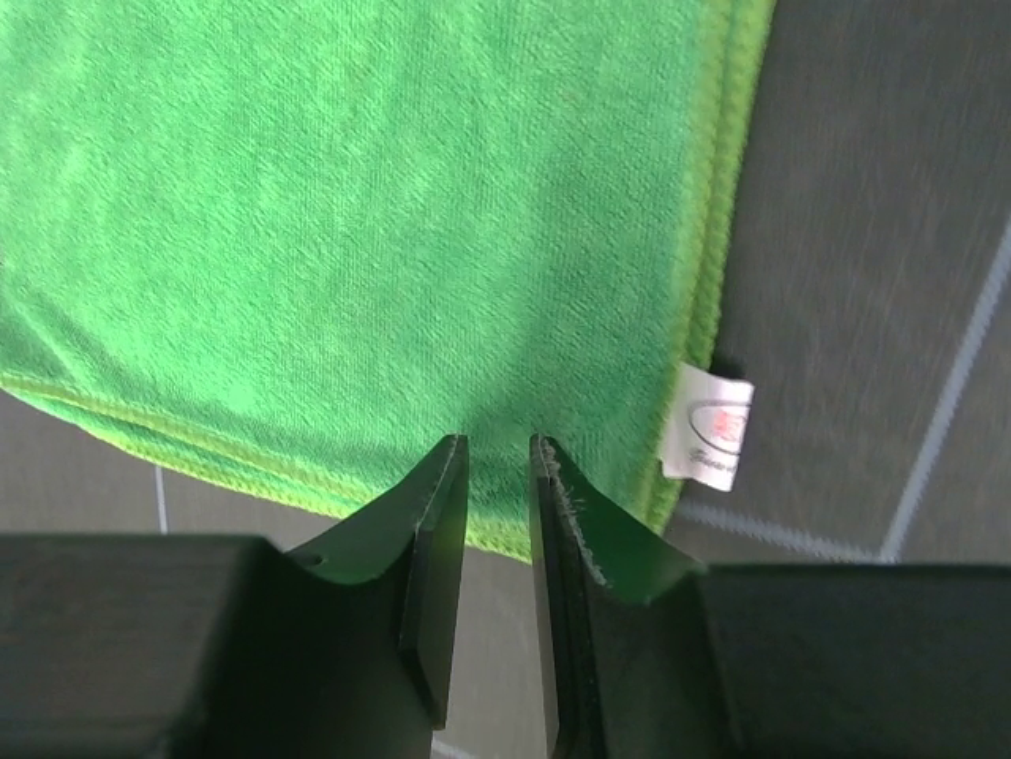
As far as I can tell, the green towel is 15.5 centimeters from the camera.
As far as I can tell, the small white tag is 13.7 centimeters from the camera.
The small white tag has a width of 1.6 centimeters.
